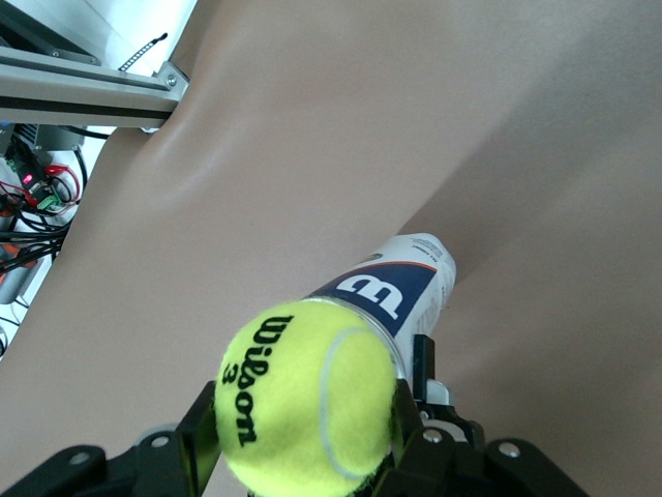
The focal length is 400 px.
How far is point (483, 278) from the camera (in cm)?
36.8
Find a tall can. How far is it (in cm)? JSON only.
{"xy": [398, 289], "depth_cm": 23.1}
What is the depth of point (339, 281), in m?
0.229
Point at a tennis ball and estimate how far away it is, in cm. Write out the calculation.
Position in the image: (306, 382)
Edge pixels: (215, 398), (392, 398)
Span in pixels = 392 − 215 = 177 px
Physical span ≈ 5.7 cm
Depth = focal length × physical span ÷ span in pixels = 400 × 5.7 ÷ 177 = 12.9 cm
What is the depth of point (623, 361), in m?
0.348
